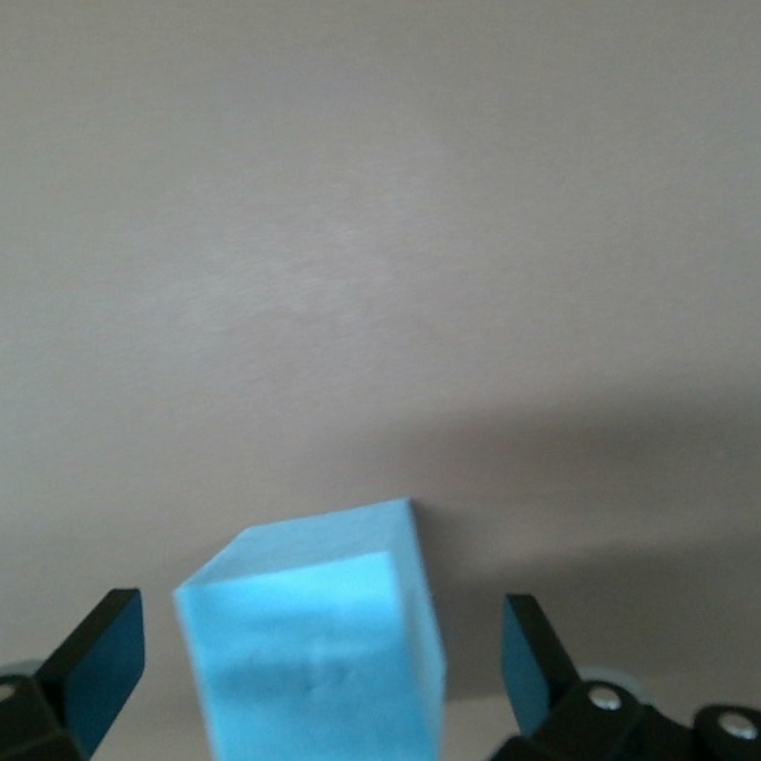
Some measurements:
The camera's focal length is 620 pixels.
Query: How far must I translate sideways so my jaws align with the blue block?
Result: left by 3 millimeters
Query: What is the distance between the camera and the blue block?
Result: 146 millimeters
